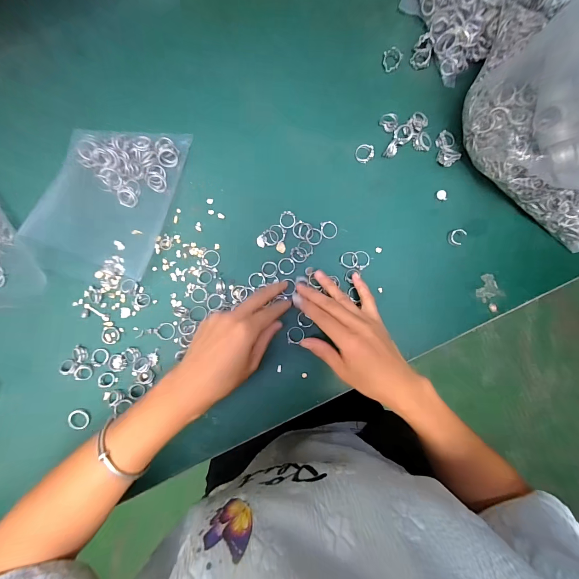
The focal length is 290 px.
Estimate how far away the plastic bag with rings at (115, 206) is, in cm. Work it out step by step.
Opposite edges: (128, 132), (74, 277)
True span ≈ 18.6 cm
Span in pixels = √((128 - 74)² + (277 - 132)²) = 155 px
Depth = focal length · true span / span in pixels = 290 · 18.6 / 155 = 34.8 cm
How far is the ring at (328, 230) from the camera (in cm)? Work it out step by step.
Opposite edges: (328, 220), (328, 239)
True span ≈ 2.3 cm
Span in pixels = 239 - 220 = 19 px
Depth = focal length · true span / span in pixels = 290 · 2.3 / 19 = 35.1 cm
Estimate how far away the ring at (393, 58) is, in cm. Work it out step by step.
Opposite edges: (392, 46), (392, 72)
True span ≈ 3.2 cm
Span in pixels = 72 - 46 = 26 px
Depth = focal length · true span / span in pixels = 290 · 3.2 / 26 = 35.7 cm
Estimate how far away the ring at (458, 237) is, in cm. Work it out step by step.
Opposite edges: (447, 236), (467, 236)
True span ≈ 2.4 cm
Span in pixels = 467 - 447 = 20 px
Depth = focal length · true span / span in pixels = 290 · 2.4 / 20 = 34.8 cm
